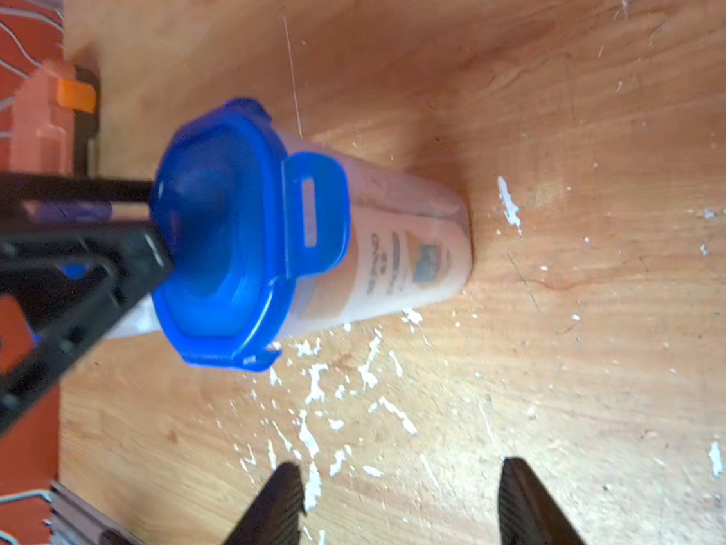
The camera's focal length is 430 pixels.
[request] Is the fingertip distance to the blue tabbed lid at (230,192) shorter than 70 millimetres?
[reply] no
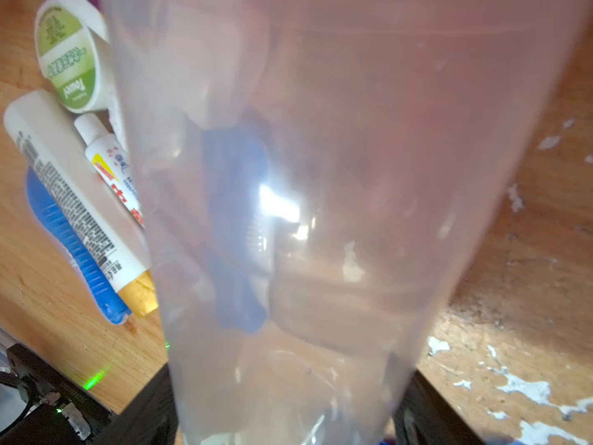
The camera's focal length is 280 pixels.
[request] Is the fingertip distance to the white bottle cap at (90,126) shorter than 200 millimetres?
[reply] yes
